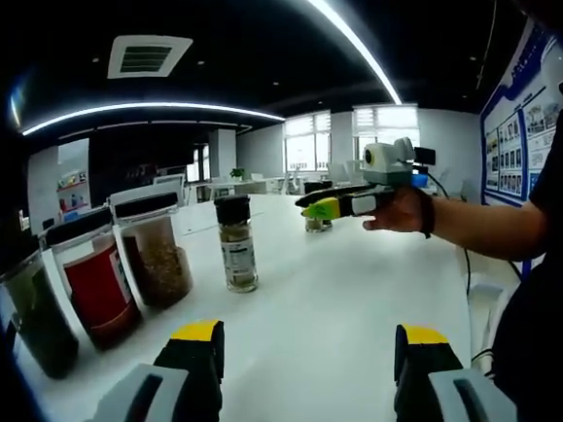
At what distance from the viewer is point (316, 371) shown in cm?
10.8

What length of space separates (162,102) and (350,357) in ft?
14.208

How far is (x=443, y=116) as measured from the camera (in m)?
3.033

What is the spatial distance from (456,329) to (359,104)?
5.057 metres

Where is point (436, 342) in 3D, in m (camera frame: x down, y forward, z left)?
(0.060, 0.060, -0.071)

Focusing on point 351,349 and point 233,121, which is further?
point 233,121

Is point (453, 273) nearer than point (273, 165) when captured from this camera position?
Yes

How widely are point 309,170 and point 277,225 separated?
16.675ft

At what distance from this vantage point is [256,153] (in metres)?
6.438

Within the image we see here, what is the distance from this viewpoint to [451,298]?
5.98 inches

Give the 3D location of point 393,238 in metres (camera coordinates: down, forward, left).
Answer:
(0.052, 0.361, -0.221)

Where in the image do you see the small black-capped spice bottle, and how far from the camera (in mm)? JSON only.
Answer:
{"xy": [236, 244], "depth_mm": 211}

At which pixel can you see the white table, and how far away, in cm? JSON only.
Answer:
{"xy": [328, 304], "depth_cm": 18.8}

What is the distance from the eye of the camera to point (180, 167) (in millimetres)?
3148

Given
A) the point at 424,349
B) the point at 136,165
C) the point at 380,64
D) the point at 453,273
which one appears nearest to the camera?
the point at 424,349

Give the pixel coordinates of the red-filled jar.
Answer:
(96, 280)

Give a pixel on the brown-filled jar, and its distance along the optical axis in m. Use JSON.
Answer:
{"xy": [153, 249], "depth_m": 0.185}

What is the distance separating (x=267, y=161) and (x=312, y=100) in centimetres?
246.1

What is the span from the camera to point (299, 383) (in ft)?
0.327

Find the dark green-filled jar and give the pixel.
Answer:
[32, 309]

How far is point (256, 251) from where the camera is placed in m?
0.349

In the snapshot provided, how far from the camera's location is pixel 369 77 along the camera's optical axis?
113.70 inches
